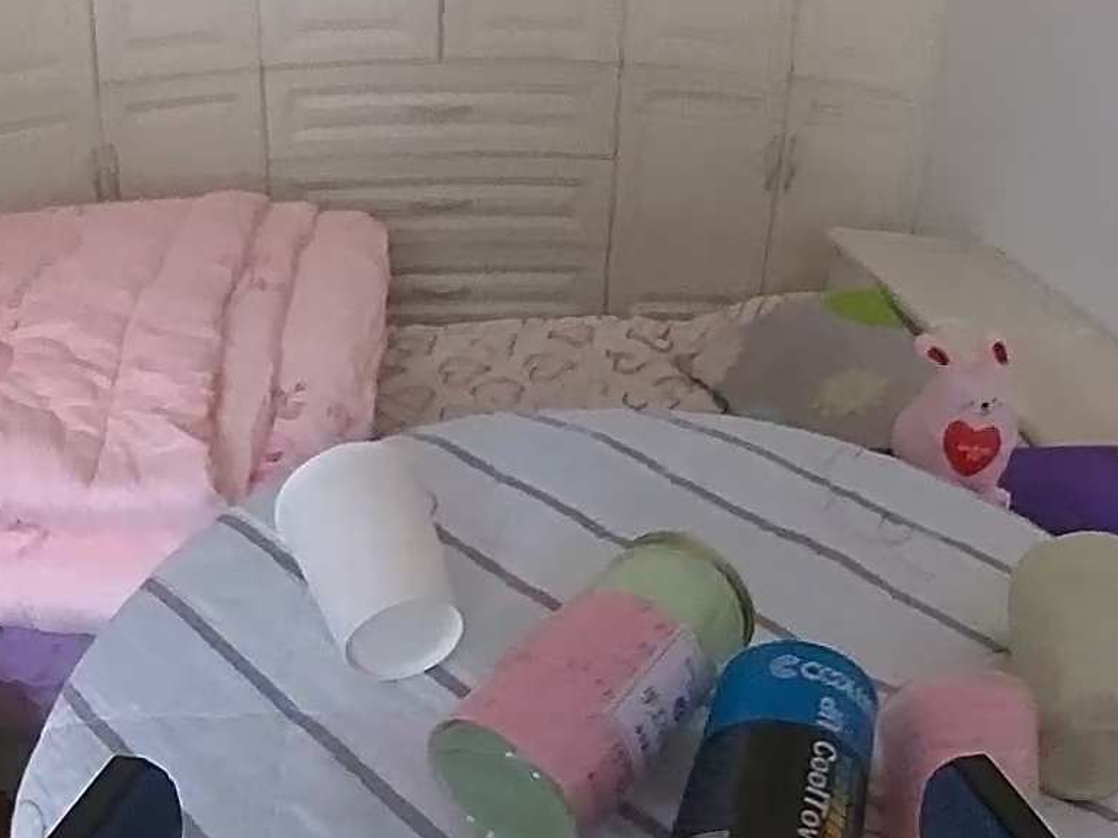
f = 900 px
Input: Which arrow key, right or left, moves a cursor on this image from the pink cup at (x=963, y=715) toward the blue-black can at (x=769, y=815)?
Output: Left.
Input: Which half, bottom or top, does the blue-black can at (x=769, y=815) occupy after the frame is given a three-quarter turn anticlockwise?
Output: Bottom.
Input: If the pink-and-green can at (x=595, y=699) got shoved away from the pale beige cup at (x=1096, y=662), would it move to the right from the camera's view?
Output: No.
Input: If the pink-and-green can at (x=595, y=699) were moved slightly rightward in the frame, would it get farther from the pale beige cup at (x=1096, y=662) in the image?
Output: No.
